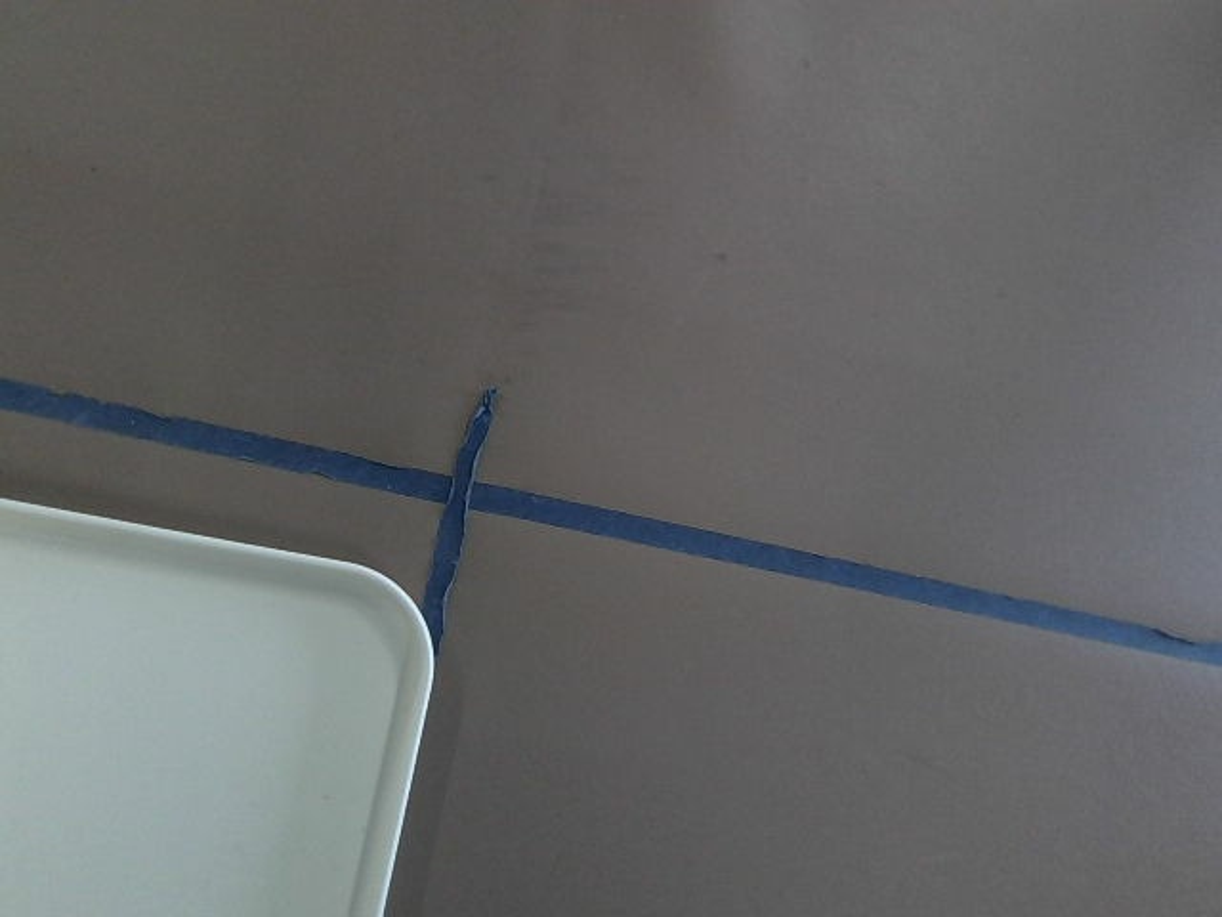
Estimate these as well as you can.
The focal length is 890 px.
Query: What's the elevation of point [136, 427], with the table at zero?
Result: 0 centimeters
